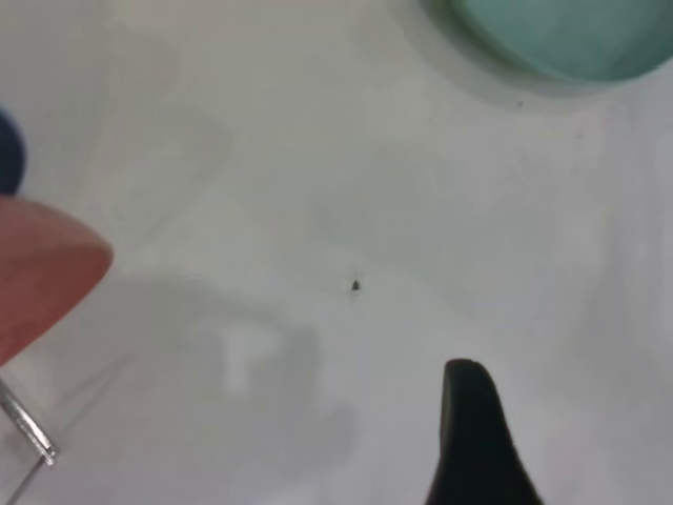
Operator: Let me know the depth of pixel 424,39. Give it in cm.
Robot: 34.6
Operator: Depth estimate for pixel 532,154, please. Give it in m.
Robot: 0.366
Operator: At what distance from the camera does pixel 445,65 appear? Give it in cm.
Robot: 34.9
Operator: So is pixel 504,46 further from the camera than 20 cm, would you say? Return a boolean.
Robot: True
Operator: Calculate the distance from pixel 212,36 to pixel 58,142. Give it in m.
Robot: 0.086
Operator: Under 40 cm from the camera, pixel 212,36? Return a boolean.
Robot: True
